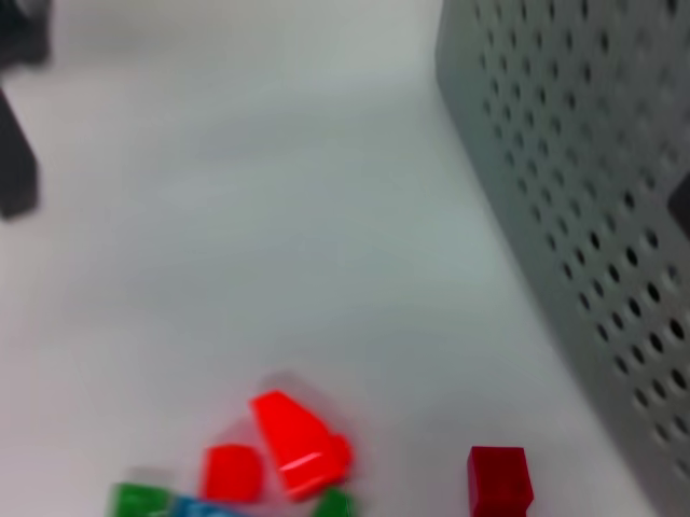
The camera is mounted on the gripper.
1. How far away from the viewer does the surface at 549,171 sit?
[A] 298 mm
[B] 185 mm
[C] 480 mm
[B]
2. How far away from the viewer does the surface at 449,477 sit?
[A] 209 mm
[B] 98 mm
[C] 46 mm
[A]
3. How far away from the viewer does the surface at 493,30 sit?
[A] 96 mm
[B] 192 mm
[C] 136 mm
[B]
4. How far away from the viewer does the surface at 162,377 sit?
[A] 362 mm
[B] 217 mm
[B]
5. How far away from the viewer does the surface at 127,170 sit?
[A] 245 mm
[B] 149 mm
[A]
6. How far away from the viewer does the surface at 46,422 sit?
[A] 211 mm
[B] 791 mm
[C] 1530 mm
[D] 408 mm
[A]
